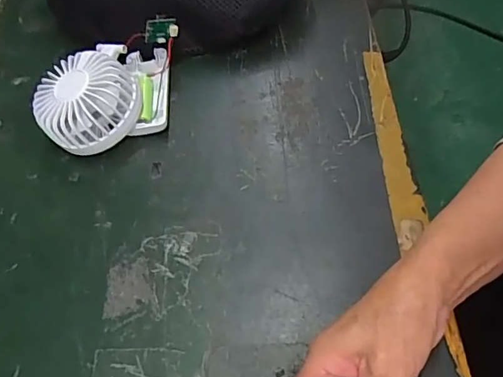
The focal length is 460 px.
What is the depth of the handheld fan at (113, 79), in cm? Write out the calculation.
Endpoints: (32, 100), (177, 36)
Actual size ≈ 14.2 cm
Size in the image = √((177 − 32)² + (100 − 36)²) = 158 px
Depth = focal length × actual size / size in the image = 460 × 14.2 / 158 = 41.3 cm
